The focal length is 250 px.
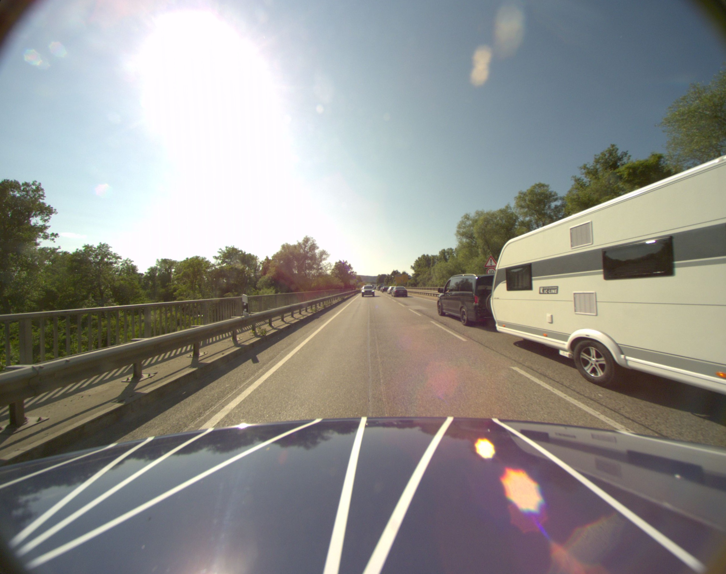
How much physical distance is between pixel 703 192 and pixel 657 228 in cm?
45

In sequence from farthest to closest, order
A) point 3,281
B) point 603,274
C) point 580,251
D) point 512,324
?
point 3,281, point 512,324, point 580,251, point 603,274

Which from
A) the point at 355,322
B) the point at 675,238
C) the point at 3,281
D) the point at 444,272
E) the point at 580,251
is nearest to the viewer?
the point at 675,238

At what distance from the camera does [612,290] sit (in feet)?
10.9

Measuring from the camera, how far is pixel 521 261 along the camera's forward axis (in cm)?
526

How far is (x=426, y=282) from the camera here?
4322cm

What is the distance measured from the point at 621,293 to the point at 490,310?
471 centimetres

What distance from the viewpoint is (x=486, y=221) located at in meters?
35.6

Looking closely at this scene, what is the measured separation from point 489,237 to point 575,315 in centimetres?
3499

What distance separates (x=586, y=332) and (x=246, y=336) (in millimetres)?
8120

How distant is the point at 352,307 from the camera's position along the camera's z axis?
66.6ft

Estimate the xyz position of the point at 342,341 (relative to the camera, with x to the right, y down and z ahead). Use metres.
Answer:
(-0.68, 1.56, 7.77)

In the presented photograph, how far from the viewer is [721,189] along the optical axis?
2257mm

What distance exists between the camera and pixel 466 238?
40.5 meters

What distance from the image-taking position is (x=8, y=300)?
48.9m

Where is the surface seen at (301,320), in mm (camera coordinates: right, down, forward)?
(-2937, 1413, 11860)

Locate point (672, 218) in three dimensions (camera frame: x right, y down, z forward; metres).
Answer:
(3.16, -0.73, 2.62)

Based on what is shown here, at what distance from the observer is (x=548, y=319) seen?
4532 millimetres

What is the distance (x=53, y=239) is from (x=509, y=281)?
87.8 metres

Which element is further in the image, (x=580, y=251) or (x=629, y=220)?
(x=580, y=251)

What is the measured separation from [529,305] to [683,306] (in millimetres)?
2477

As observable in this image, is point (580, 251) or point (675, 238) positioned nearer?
point (675, 238)

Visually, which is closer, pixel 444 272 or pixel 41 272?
pixel 444 272
